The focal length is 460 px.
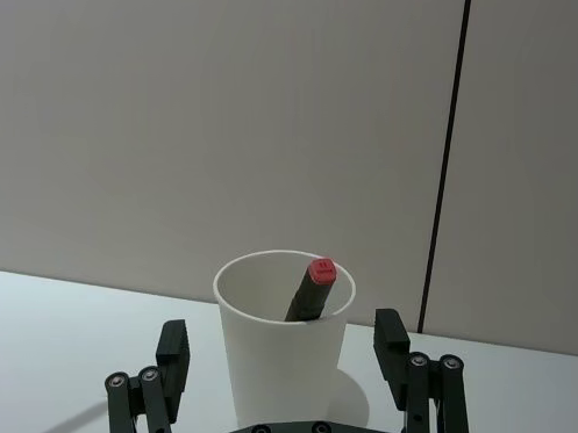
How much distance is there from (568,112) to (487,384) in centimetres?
22.0

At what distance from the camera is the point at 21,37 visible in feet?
1.31

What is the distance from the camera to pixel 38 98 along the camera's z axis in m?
0.42

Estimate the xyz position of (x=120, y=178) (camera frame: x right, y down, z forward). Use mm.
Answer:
(-164, -37, 438)

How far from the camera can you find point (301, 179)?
398mm

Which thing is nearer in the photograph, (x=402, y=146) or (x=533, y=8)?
(x=533, y=8)

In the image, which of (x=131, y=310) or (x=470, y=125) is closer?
(x=470, y=125)

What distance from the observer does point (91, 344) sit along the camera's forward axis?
1.335 feet

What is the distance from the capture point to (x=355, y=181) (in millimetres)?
389

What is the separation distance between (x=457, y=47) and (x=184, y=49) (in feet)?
0.70

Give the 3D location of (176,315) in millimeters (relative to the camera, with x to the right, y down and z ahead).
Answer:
(-112, 98, 454)

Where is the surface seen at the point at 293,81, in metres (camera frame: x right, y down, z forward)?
(0.004, -0.109, 0.365)

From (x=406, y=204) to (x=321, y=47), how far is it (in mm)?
147

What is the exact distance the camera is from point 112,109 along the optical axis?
1.342 ft

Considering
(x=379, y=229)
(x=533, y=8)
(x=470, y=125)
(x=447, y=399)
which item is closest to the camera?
(x=447, y=399)

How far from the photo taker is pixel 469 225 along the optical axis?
38.3 cm

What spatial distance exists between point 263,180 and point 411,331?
0.648 feet

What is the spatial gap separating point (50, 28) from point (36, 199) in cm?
17.8

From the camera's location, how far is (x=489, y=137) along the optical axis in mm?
351

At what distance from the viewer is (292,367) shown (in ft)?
0.85

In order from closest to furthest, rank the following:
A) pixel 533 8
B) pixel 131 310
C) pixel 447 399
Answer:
pixel 447 399
pixel 533 8
pixel 131 310

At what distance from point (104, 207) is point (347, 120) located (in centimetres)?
25.8

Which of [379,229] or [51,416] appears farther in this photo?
[379,229]
